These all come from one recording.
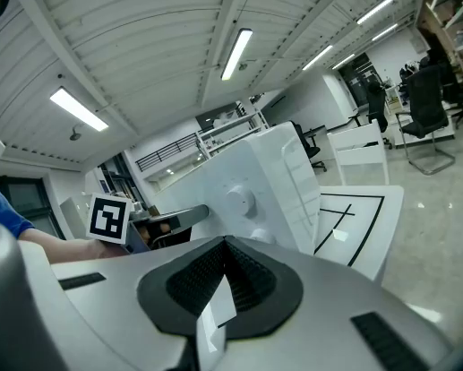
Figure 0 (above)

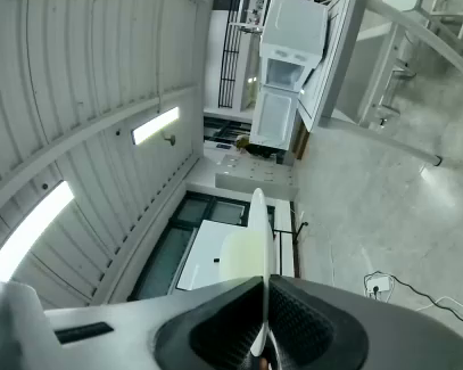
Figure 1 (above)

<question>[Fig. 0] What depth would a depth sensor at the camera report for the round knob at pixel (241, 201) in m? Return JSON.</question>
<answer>{"answer_m": 0.18}</answer>
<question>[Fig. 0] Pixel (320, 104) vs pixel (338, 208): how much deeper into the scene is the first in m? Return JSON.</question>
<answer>{"answer_m": 3.73}</answer>
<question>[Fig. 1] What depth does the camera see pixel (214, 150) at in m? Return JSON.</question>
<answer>{"answer_m": 5.50}</answer>
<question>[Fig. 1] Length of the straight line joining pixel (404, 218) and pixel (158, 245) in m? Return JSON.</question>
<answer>{"answer_m": 3.69}</answer>
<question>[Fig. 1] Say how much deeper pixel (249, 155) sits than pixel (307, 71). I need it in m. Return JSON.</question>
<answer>{"answer_m": 4.18}</answer>
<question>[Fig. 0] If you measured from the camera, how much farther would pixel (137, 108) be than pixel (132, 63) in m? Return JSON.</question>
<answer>{"answer_m": 0.97}</answer>
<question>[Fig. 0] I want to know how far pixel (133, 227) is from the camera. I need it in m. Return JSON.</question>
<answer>{"answer_m": 0.17}</answer>
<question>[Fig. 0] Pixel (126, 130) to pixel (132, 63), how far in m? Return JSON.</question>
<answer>{"answer_m": 1.82}</answer>
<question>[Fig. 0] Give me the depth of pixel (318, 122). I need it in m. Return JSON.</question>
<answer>{"answer_m": 4.44}</answer>
